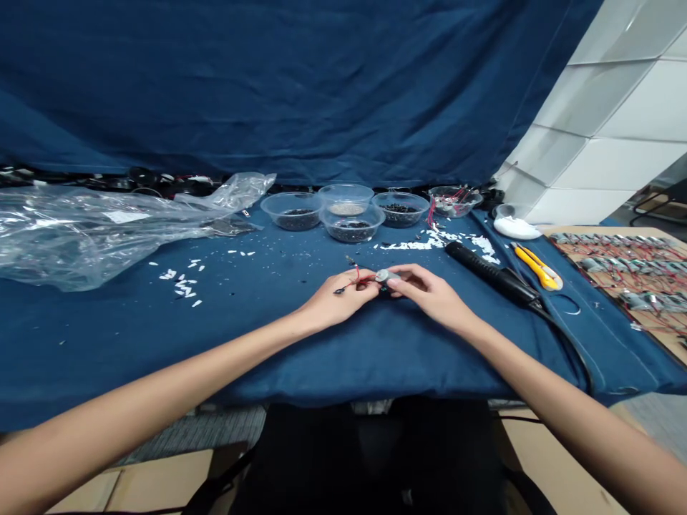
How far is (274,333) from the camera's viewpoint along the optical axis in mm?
241

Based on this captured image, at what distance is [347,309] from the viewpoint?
10.48 inches

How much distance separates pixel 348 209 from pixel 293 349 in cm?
45.9

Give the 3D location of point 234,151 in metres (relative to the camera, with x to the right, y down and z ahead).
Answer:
(-0.267, -0.355, 0.604)

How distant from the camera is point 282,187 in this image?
0.702m

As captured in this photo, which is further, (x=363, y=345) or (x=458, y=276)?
(x=458, y=276)

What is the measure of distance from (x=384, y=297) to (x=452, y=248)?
0.692ft

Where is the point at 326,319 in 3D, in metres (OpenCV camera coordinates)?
(-0.018, 0.092, 0.255)

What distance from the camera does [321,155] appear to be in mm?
605

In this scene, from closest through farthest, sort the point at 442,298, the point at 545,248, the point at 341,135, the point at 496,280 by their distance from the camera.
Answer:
the point at 442,298 → the point at 496,280 → the point at 545,248 → the point at 341,135

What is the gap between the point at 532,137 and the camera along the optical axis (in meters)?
0.500

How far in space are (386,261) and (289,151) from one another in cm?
45.1

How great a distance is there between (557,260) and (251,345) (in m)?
0.588

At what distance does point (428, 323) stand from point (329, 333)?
14.5cm

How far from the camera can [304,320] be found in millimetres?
251

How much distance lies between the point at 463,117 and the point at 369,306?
1.879 feet

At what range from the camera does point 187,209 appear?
1.805 ft

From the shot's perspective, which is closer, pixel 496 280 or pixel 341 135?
pixel 496 280

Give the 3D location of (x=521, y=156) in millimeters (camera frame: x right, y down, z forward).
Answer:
(469, -353, 536)

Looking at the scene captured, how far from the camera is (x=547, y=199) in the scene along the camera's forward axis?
48.4 centimetres

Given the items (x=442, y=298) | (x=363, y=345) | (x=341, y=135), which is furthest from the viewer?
(x=341, y=135)

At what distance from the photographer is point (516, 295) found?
0.345m

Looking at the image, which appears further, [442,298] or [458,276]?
[458,276]
